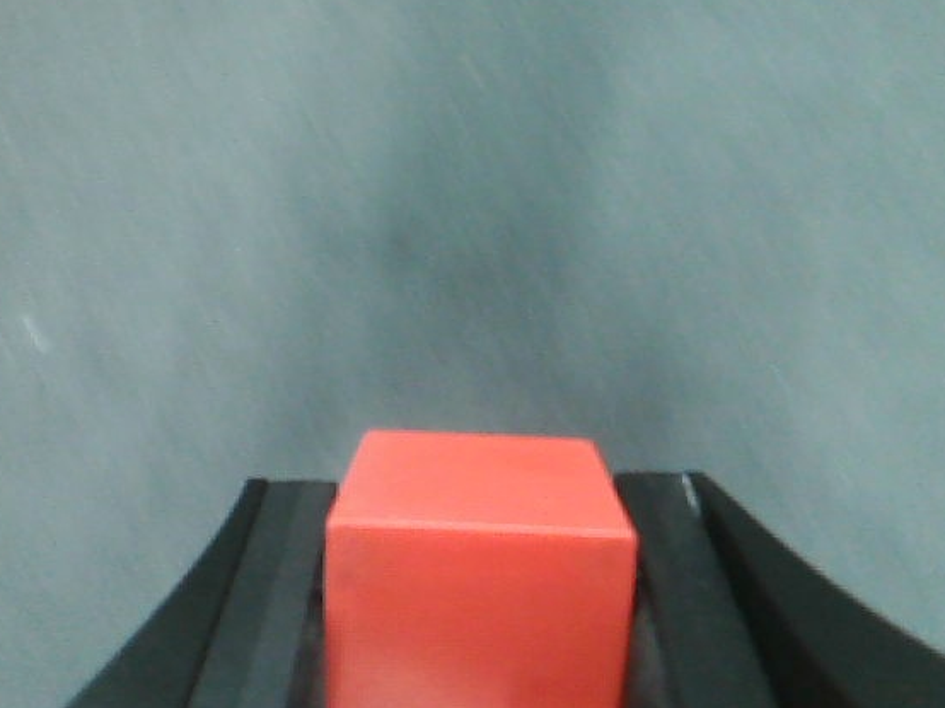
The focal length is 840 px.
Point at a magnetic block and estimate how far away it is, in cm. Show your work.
Location: (483, 550)
Edge pixels: (324, 586), (633, 586)
Size in pixels = 633 - 324 = 309 px
Real size ≈ 3.4 cm
Depth = focal length · real size / size in pixels = 840 · 3.4 / 309 = 9.2 cm
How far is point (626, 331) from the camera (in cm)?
24.4
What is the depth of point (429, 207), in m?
0.244
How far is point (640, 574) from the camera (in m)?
0.094
